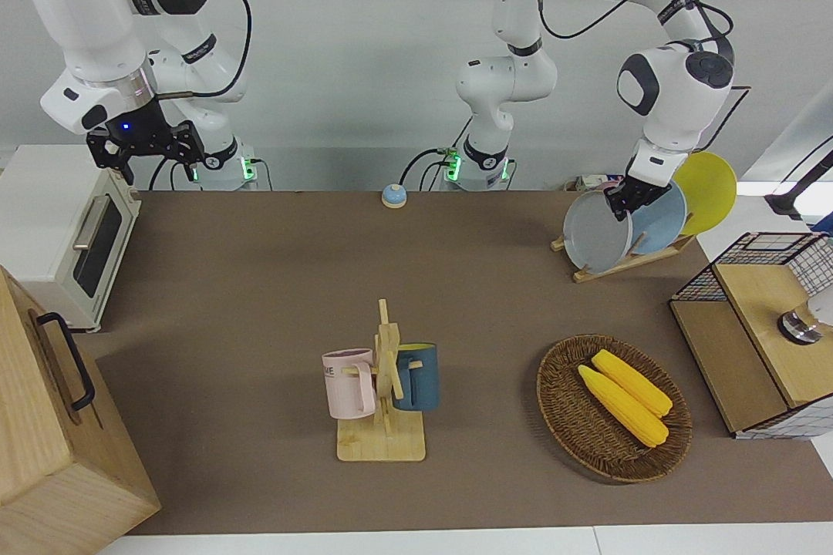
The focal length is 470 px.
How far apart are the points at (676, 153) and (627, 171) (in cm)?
10.3
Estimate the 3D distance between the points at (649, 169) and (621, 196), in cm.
16.1
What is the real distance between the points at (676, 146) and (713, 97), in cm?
9.4
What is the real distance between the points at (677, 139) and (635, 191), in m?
0.149
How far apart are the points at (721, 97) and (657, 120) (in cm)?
8.9
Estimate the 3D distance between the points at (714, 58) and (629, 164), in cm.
21.6
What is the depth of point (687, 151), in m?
0.803
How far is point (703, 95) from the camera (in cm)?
71.3
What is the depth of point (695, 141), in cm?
79.1
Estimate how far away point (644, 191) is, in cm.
93.0
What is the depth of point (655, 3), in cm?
84.9
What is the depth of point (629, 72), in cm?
80.4
